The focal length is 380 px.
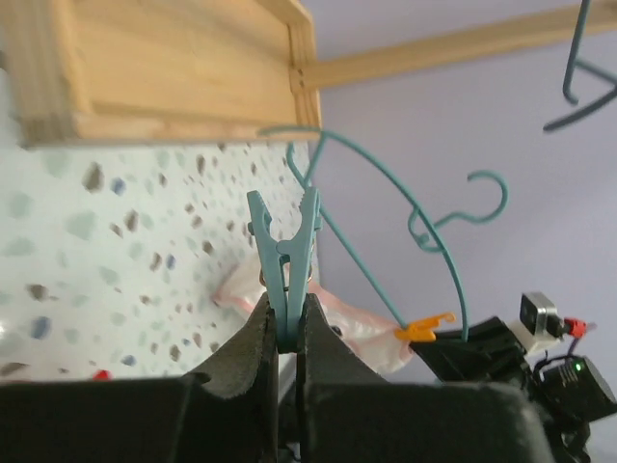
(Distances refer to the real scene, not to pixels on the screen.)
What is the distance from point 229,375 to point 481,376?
1.493 feet

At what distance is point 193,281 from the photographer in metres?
0.437

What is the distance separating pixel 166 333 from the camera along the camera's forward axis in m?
0.392

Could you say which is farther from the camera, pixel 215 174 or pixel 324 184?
pixel 324 184

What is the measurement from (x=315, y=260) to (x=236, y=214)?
0.368 m

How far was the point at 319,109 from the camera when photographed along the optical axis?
2.473 ft

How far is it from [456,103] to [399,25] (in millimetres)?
191

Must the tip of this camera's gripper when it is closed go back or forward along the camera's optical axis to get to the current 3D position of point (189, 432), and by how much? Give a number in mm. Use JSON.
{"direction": "back", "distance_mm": 113}

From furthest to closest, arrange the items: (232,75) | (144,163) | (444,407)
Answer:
(232,75), (144,163), (444,407)

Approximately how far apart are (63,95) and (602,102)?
80.6cm

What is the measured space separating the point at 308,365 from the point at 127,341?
32.2cm

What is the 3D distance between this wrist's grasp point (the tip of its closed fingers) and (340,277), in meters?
0.756

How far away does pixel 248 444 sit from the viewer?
0.056 m

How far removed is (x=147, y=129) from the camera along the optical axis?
30.1 centimetres

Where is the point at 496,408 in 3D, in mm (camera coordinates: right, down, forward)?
(16, 15, 32)

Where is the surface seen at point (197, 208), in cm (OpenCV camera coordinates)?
(-14.0, -3.1, 44.9)

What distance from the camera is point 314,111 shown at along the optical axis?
74.8 cm

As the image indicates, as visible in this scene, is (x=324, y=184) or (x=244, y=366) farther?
(x=324, y=184)

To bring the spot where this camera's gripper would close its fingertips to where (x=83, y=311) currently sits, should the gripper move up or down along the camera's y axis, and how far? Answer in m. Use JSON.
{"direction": "down", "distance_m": 0.037}

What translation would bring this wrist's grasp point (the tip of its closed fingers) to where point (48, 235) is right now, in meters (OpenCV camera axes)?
(-0.189, -0.023, 0.127)

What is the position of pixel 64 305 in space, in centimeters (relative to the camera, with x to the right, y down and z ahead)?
(-19.2, 5.4, 28.5)

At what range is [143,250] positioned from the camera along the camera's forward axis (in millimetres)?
364

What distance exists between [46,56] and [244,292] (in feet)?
1.096

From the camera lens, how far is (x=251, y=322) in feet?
0.359

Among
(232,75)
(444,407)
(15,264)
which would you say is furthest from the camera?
(232,75)

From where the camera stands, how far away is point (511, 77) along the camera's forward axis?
0.702m

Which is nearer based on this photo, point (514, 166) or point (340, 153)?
point (514, 166)
